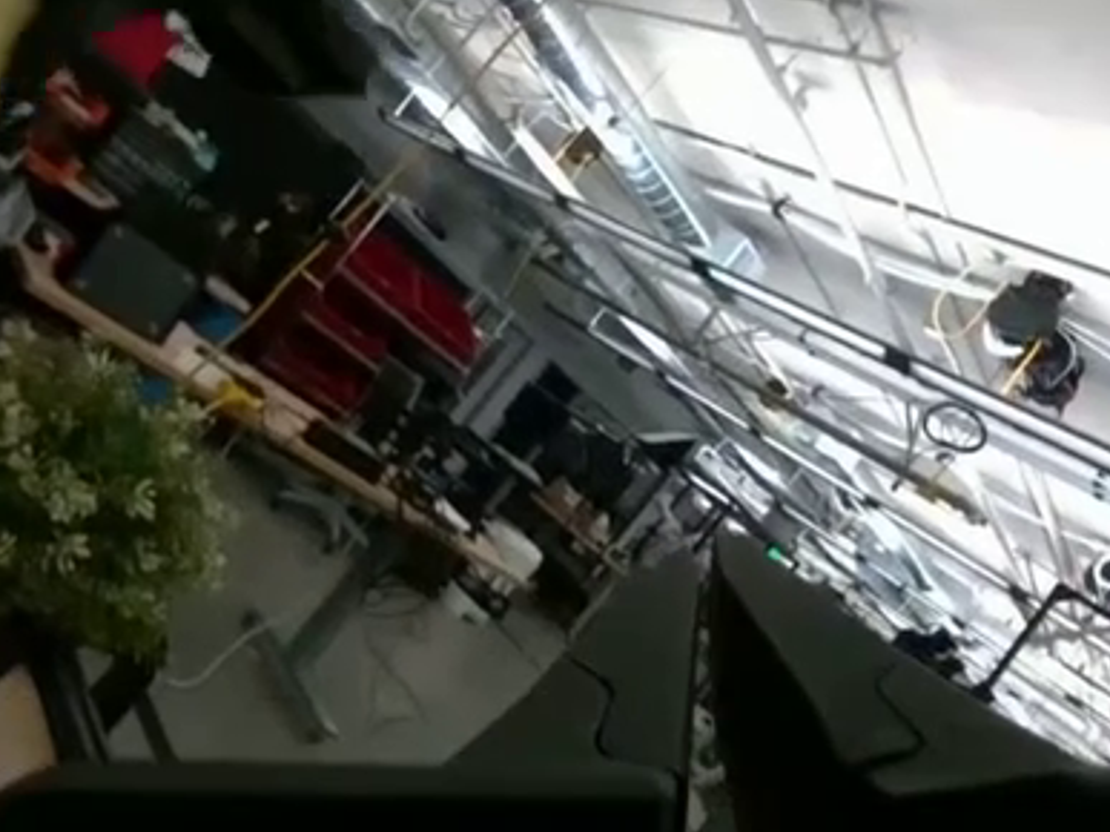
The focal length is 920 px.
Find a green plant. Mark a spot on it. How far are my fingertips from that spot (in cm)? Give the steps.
Where the fingertips would meet: at (688, 571), depth ≈ 10.9 cm
Green plant: at (55, 514), depth ≈ 43.3 cm
Ahead = object depth − fingertip depth = 43.3 − 10.9 = 32.4 cm
Right of the fingertips ≈ -26.8 cm
Down from the fingertips ≈ 2.9 cm
Total distance = √(ahead² + right² + down²) = √(32.4² + (-26.8)² + 2.9²) = 42.1 cm
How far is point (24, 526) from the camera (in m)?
0.43
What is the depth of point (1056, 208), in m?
3.43
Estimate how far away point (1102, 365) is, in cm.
396.5
